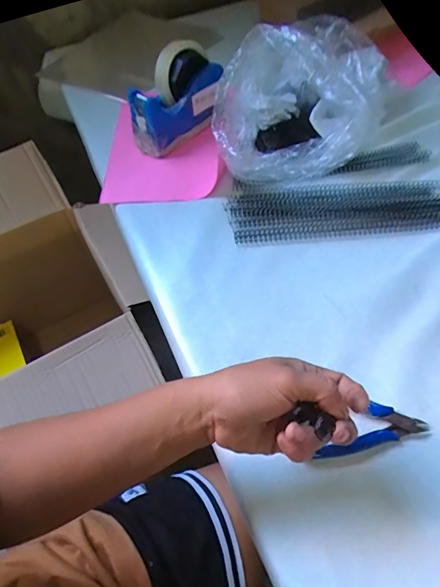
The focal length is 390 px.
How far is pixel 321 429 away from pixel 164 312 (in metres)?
0.250

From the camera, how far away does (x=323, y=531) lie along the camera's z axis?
0.313m

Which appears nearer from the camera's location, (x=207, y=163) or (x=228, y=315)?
(x=228, y=315)

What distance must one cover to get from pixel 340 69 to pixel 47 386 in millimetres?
559

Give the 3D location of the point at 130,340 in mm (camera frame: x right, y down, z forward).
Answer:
(-134, 70, 574)

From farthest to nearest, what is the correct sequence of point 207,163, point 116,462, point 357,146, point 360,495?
point 207,163 > point 357,146 > point 360,495 > point 116,462

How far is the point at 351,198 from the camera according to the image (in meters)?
0.515

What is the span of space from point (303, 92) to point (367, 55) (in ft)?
0.337

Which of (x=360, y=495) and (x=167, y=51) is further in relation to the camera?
(x=167, y=51)

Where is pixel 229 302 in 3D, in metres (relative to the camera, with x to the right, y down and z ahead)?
(0.011, 0.010, 0.441)

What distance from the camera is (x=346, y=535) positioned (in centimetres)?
31.2

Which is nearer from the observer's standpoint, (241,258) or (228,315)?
(228,315)

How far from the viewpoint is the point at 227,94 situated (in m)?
0.509

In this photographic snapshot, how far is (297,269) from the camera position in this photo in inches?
18.16

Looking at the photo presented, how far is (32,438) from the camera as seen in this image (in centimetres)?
28.8

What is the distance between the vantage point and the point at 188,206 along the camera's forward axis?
52.9cm

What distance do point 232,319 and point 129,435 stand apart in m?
0.183

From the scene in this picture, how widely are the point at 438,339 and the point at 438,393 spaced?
0.190 ft

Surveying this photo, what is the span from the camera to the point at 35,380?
542 millimetres

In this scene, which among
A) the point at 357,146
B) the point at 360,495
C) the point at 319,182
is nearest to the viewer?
the point at 360,495

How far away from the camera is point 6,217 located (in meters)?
0.919

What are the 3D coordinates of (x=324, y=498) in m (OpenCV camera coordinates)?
(0.088, 0.172, 0.325)

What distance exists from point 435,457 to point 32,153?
0.753 meters
